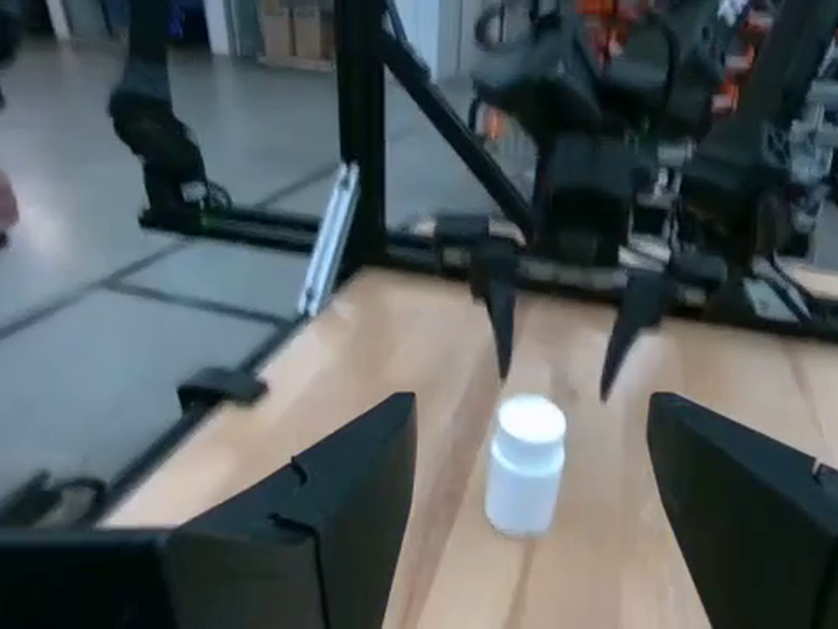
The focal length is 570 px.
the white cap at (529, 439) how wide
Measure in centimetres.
3.4 cm.
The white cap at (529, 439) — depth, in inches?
11.3 in.
